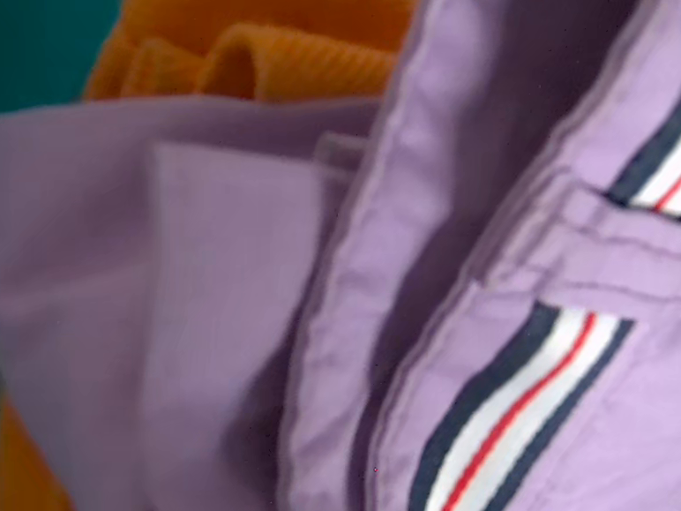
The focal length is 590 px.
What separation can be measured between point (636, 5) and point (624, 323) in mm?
35

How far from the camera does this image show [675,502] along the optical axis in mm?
139

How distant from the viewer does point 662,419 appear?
0.09 meters

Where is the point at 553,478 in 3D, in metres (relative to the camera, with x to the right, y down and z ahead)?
(0.034, 0.034, 0.090)

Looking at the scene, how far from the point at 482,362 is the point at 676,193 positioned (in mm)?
29

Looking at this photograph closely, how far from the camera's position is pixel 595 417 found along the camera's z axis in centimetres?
8.5

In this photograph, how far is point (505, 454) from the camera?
0.08 m

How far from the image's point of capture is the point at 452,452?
0.254 feet

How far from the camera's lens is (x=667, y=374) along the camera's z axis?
0.282 feet

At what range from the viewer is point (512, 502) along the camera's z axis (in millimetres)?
87

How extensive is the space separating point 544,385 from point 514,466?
14 millimetres

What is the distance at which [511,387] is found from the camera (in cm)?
7.6

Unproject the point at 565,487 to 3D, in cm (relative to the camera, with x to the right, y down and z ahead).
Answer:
(3.9, 3.8, 9.6)

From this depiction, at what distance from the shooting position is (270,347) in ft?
0.23

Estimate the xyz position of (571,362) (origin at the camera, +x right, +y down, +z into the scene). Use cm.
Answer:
(3.1, 1.4, 7.7)

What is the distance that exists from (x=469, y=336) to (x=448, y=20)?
33 millimetres
